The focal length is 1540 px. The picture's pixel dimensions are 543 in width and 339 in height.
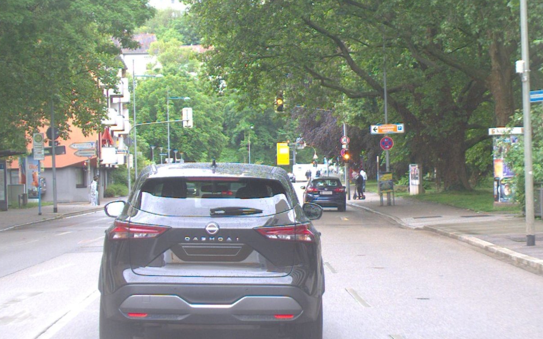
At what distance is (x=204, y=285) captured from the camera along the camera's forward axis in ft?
37.6

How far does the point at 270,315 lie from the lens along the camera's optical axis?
37.5 ft

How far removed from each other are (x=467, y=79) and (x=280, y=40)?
45.3ft

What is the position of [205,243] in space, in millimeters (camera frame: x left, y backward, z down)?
(495, -11427, 547)

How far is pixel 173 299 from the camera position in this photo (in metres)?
11.4

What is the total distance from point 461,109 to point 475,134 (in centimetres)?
147

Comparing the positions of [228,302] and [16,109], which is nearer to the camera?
[228,302]

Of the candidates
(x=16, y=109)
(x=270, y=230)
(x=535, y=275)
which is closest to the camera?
(x=270, y=230)

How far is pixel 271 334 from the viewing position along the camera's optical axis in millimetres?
11849

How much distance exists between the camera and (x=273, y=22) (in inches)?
2679

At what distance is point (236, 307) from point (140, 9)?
128ft

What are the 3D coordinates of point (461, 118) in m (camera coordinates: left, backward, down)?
(-8.43, -68.32, -2.26)

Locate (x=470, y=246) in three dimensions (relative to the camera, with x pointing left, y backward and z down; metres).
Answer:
(-3.96, -30.61, 1.52)

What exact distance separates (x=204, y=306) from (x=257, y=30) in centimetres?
5594

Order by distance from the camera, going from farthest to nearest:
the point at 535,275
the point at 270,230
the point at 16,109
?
1. the point at 16,109
2. the point at 535,275
3. the point at 270,230

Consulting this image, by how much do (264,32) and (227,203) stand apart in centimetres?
5634

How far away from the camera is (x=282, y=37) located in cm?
7839

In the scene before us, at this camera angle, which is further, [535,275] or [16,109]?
[16,109]

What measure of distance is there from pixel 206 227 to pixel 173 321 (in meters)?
0.74

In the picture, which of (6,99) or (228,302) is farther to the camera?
(6,99)

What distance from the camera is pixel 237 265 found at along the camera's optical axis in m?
11.5

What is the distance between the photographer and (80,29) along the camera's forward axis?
2257 inches

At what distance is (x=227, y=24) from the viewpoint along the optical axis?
215 feet
